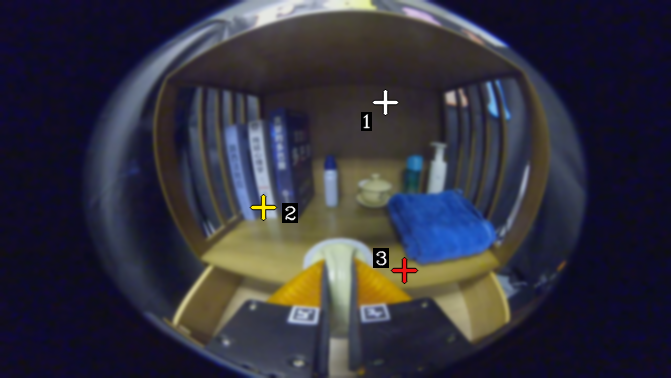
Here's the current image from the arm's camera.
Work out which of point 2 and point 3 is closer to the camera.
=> Point 3
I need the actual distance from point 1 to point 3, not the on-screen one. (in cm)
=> 46.2 centimeters
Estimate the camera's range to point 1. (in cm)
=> 39.7 centimeters
